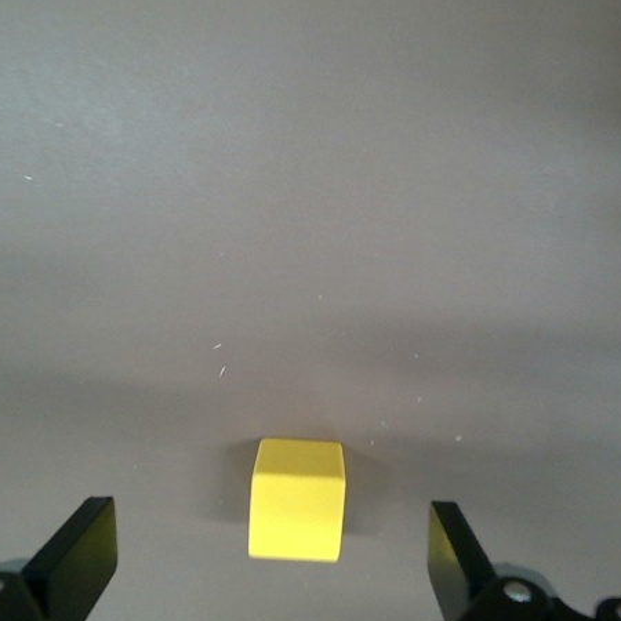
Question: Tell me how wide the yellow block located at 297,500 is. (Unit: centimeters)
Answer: 5.0 centimeters.

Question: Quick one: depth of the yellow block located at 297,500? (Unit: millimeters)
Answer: 280 millimeters.

